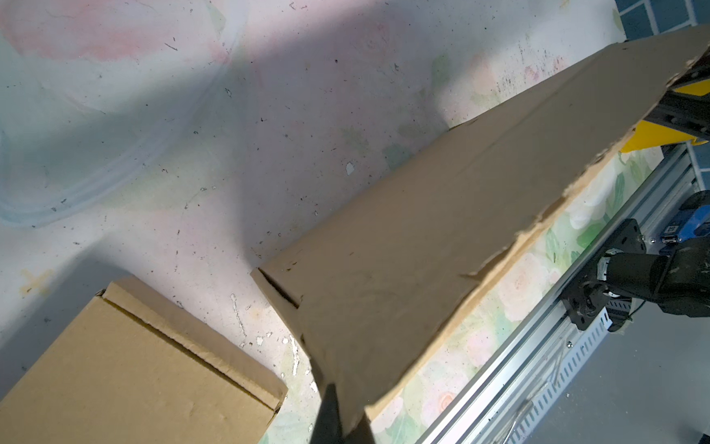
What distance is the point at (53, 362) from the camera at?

16.5 cm

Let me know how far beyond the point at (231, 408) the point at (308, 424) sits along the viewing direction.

7.6 cm

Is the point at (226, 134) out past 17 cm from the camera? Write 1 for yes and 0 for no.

1

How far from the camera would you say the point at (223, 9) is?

26.1 cm

